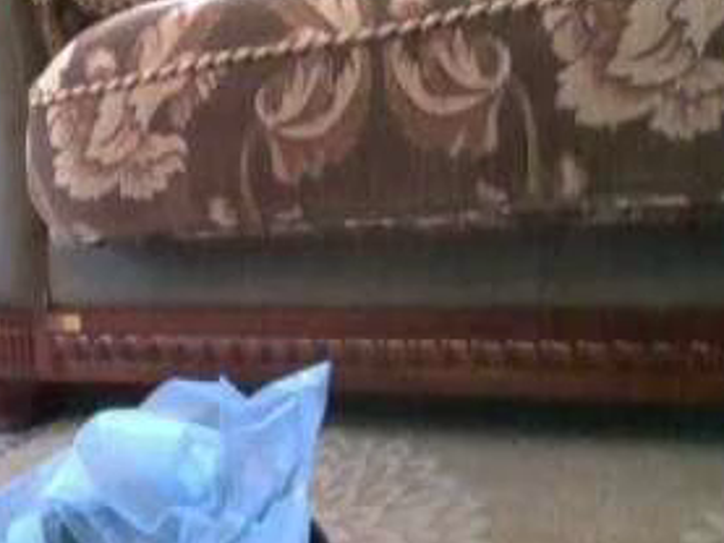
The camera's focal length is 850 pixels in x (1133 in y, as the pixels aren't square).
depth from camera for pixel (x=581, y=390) About 1093 mm.
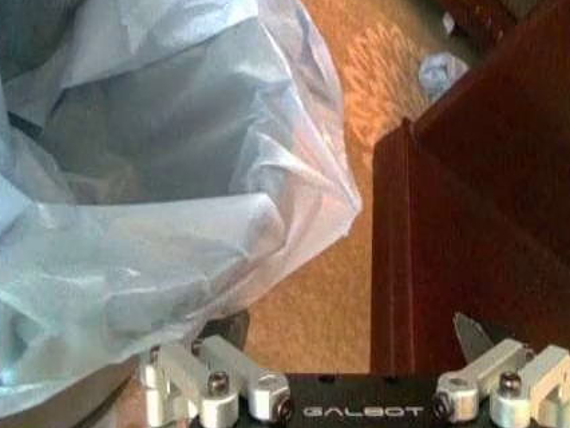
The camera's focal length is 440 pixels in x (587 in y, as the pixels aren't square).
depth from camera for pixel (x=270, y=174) About 231 mm.
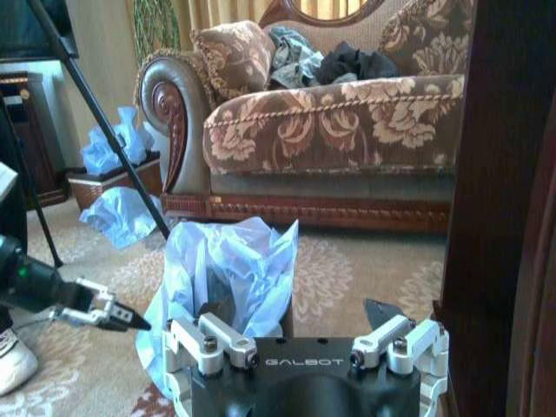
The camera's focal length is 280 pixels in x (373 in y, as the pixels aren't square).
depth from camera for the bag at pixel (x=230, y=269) About 576 mm.
